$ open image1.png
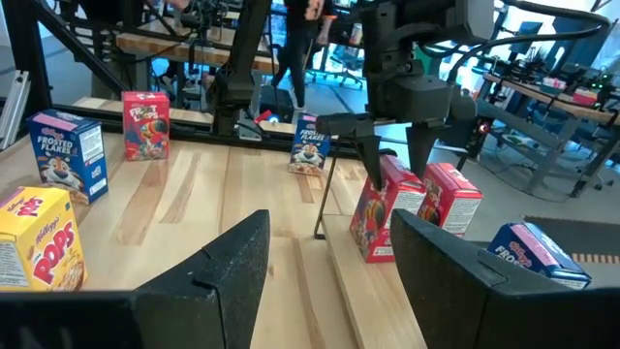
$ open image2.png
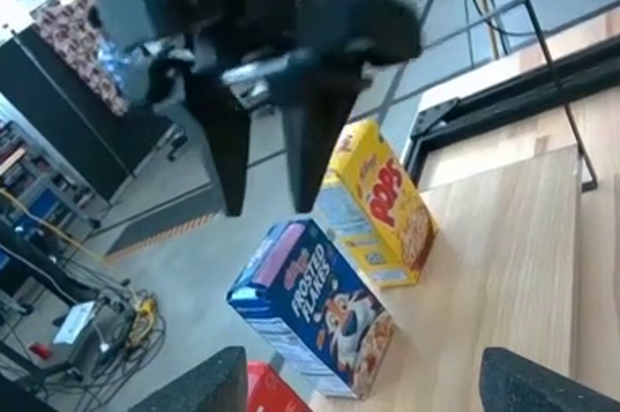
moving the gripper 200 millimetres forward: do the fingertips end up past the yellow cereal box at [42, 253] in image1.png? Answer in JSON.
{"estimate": true}
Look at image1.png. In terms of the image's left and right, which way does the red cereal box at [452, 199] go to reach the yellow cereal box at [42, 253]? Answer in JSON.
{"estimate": "left"}
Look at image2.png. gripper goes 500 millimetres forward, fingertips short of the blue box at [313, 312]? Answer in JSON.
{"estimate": false}
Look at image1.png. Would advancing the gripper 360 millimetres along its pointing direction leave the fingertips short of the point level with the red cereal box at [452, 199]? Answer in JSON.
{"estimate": false}
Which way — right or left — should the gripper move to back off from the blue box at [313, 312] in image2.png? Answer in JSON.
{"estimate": "right"}
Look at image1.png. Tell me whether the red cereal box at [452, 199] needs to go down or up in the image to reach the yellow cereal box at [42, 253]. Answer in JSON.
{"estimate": "down"}
